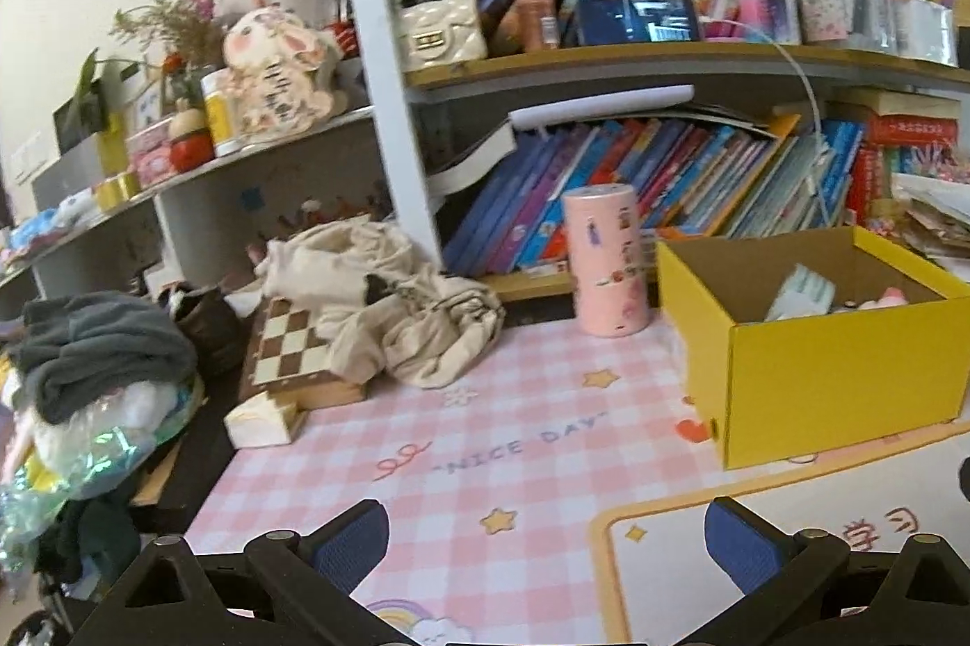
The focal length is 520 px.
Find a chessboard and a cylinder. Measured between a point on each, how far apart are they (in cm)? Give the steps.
Chessboard: pixel (287, 344), depth: about 54.1 cm
Cylinder: pixel (607, 261), depth: about 54.5 cm
Difference across the image: about 37.1 cm
Depth difference = 54.5 - 54.1 = 0.4 cm
Total distance = sqrt(difference across the image^2 + depth difference^2) = sqrt(37.1^2 + 0.4^2) = 37.1 cm
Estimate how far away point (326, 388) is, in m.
0.520
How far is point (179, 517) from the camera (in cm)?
40.7
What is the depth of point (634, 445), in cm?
41.5
